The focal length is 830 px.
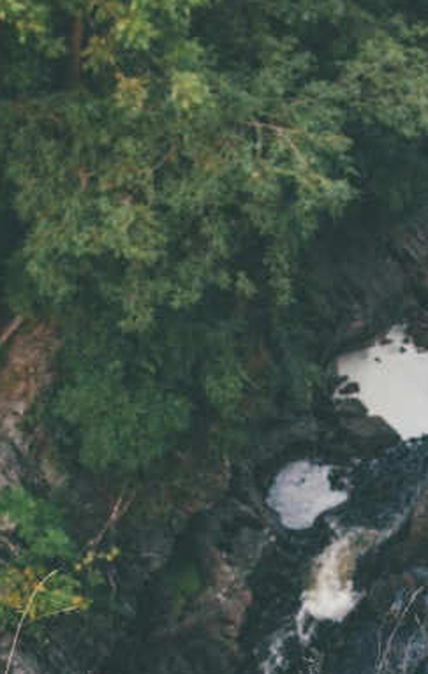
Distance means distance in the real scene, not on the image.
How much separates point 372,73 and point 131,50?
3.53 meters

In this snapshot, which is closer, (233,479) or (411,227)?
(233,479)

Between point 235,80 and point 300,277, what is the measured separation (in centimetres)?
277

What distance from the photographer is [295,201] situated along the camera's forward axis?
9591 millimetres

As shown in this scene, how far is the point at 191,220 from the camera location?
9.14 meters

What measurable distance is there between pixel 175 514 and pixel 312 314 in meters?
3.79

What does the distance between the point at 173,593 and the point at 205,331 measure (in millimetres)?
3180

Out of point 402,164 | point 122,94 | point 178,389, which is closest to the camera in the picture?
point 122,94

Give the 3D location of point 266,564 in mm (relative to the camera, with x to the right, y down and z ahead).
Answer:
(651, 2854, 10208)

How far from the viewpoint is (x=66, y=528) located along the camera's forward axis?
942cm

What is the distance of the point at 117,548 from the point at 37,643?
1.37m

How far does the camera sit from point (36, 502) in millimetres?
9257

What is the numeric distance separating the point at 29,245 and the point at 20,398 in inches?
69.4

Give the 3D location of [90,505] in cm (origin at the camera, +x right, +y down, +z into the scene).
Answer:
(-143, 198, 974)

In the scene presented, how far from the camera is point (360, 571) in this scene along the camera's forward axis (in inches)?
397

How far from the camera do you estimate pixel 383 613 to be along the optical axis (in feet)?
30.5

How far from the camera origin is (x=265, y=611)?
9.90 m

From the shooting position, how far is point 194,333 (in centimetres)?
989

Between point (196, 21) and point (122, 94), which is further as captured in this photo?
point (196, 21)

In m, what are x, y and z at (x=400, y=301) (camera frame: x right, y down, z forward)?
(3.00, -0.55, 13.39)

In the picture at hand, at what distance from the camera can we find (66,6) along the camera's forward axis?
26.9 feet

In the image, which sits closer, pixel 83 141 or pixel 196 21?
pixel 83 141

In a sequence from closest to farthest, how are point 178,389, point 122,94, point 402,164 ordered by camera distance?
point 122,94 → point 178,389 → point 402,164
